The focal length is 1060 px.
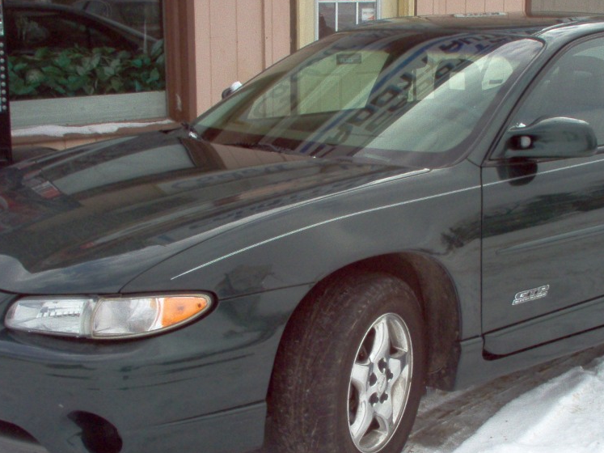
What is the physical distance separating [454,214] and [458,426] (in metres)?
0.90

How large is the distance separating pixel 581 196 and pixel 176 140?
166cm

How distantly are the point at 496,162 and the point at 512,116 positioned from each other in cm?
22

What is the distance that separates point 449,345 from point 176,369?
1.12 meters

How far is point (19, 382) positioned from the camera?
305 centimetres

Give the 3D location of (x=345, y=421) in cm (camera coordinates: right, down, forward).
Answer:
(14, 62, 333)

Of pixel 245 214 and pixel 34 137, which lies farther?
pixel 34 137

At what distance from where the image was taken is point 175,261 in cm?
306

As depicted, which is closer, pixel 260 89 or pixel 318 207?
pixel 318 207

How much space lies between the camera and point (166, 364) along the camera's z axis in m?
3.01

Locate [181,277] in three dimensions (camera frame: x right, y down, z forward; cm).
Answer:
(-34, 15, 304)

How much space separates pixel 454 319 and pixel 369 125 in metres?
0.84

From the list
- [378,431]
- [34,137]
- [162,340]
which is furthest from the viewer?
[34,137]

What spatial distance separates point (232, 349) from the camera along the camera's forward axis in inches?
122

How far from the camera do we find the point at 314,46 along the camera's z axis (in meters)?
4.96

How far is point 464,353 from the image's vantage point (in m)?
3.71

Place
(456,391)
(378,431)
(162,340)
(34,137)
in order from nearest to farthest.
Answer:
(162,340), (378,431), (456,391), (34,137)

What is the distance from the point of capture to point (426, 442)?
389cm

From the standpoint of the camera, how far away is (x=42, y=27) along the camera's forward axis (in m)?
7.31

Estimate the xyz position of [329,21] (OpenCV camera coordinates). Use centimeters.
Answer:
(22, -166, 860)

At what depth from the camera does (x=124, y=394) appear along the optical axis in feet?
9.81

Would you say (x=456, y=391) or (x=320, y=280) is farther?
(x=456, y=391)

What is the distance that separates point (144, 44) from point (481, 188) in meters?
4.62
